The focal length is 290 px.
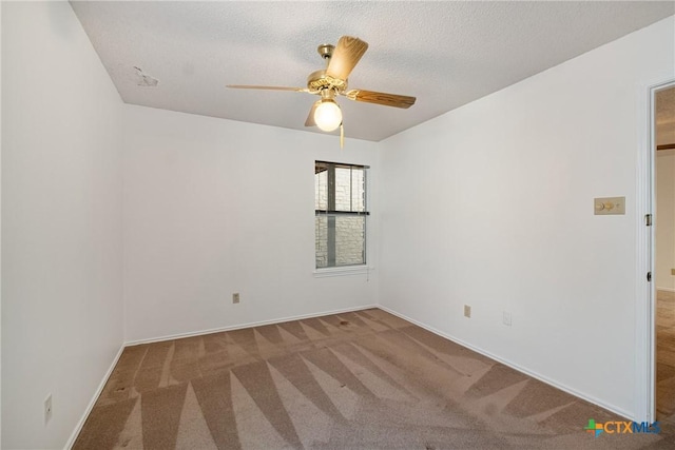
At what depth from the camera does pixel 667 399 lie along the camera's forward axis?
2037 millimetres

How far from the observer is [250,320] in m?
3.53

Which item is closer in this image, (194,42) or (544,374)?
(194,42)

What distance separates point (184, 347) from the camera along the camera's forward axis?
2.95 m

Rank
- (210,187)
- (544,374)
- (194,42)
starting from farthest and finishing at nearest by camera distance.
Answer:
(210,187) → (544,374) → (194,42)

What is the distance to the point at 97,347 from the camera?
2.10m

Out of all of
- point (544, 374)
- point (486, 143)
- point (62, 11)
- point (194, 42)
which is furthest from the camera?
point (486, 143)

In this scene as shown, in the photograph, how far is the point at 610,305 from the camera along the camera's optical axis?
1.95 m

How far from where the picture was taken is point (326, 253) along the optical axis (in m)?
4.09

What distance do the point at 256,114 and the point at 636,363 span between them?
370 centimetres

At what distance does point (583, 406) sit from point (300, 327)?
102 inches

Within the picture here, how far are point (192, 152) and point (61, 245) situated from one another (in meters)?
1.92

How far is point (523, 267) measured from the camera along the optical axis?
2467mm

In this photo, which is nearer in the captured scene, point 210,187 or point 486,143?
point 486,143

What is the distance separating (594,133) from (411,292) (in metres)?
2.39

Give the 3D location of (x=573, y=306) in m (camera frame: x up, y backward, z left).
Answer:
(-0.59, -2.14, -1.71)

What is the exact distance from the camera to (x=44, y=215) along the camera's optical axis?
138 cm

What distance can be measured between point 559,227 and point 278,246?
283 cm

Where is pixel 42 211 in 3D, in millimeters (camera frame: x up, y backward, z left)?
(63, -1362, 1362)

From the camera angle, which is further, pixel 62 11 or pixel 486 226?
pixel 486 226

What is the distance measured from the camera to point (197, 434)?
173cm

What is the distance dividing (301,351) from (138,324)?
66.8 inches

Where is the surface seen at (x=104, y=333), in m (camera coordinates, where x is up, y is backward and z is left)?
(-0.84, -2.28, 1.80)
